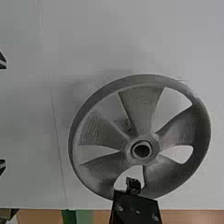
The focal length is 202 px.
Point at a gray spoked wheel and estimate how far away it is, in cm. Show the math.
Pixel: (141, 105)
Edges: (69, 140), (210, 134)
Size in pixels = √((210 - 69)² + (140 - 134)²) = 141 px
Actual size ≈ 27.7 cm
Distance = focal length × actual size / size in pixels = 202 × 27.7 / 141 = 39.7 cm
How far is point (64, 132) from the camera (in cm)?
52.1
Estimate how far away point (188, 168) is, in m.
0.443
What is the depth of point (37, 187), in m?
0.602
